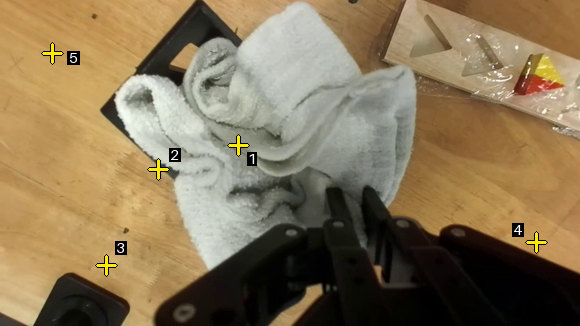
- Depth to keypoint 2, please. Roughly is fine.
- 316 mm
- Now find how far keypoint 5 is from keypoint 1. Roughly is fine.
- 248 mm
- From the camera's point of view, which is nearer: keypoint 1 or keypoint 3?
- keypoint 1
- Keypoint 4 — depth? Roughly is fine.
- 333 mm
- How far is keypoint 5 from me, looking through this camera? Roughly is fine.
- 295 mm
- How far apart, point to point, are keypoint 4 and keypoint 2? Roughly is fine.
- 379 mm
